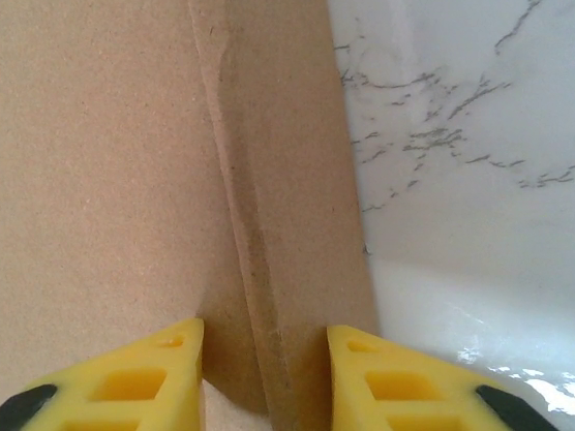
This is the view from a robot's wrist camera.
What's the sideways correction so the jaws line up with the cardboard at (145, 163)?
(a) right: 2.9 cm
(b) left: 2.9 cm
(b)
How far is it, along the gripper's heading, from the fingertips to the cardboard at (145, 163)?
1.8 cm
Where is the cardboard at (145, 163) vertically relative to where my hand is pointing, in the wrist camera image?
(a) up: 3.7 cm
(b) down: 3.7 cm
(a)
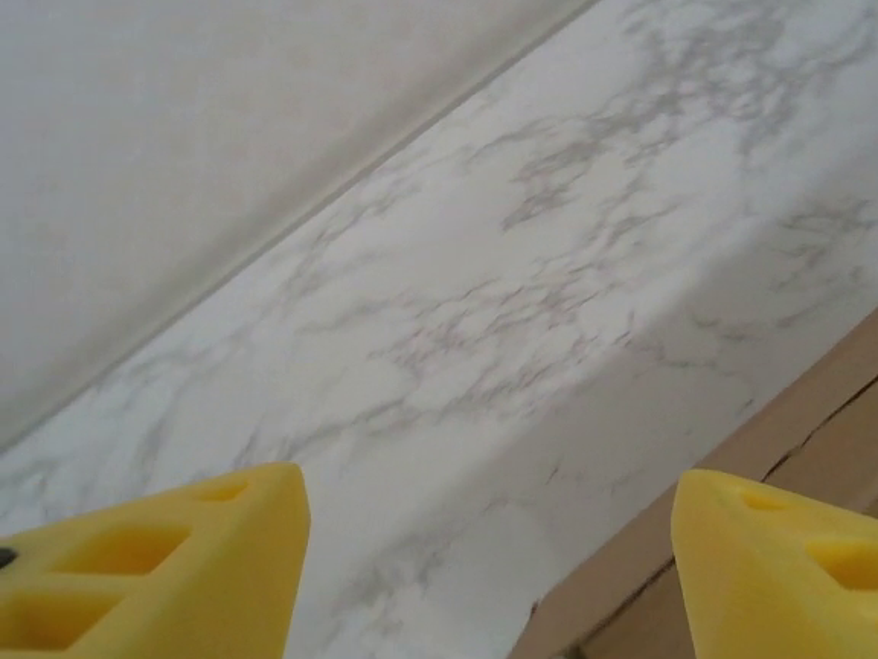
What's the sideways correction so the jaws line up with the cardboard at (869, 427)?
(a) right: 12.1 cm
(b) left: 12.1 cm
(a)
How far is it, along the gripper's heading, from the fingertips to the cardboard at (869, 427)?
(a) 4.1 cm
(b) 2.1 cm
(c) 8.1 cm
(c)
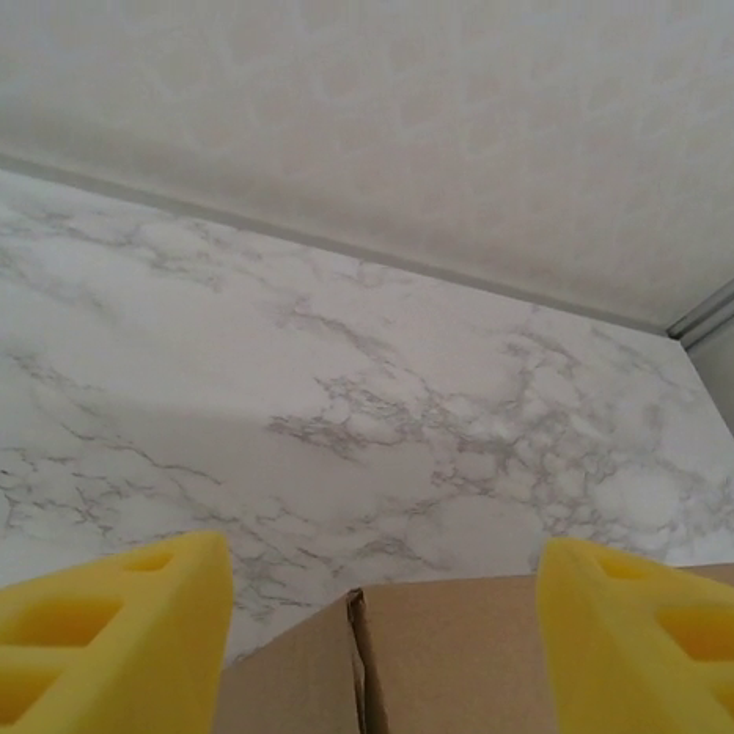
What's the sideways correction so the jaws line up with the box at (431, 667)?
Right: 1.1 cm
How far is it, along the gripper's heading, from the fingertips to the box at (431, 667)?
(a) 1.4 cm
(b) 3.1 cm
(b)
